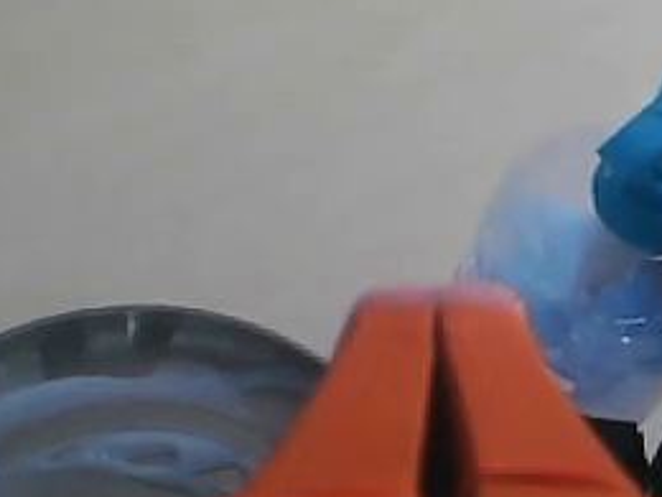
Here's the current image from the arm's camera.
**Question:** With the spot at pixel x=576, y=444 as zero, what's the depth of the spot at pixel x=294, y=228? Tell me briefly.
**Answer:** Depth difference is 18.7 inches.

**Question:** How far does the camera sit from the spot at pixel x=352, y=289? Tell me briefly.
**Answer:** Somewhere near 22.1 inches.

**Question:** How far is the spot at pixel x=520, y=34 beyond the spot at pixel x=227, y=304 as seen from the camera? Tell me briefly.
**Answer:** Around 3.3 inches, I think.

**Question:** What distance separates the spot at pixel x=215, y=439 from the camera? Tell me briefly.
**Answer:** Close to 20.5 inches.

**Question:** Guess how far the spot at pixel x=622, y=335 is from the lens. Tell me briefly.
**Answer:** I'd estimate 14.0 inches.

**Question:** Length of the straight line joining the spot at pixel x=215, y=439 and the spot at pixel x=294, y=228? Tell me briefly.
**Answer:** 3.9 inches

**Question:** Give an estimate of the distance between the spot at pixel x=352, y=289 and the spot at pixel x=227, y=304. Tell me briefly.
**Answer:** Straight line: 2.2 inches.

